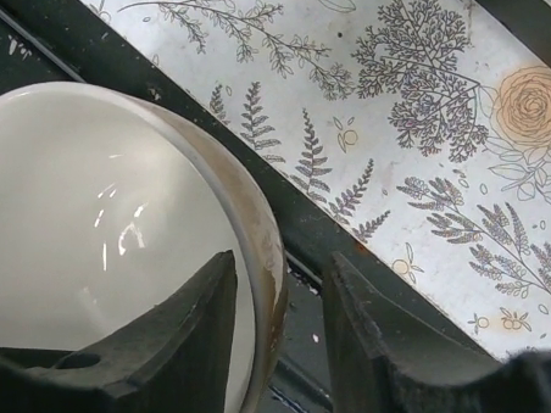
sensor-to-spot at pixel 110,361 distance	7.5 cm
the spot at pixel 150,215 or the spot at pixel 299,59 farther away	the spot at pixel 299,59
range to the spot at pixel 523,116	25.5 cm
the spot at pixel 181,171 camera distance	16.6 cm
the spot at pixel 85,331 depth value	18.7 cm
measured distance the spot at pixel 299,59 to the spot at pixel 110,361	21.9 cm
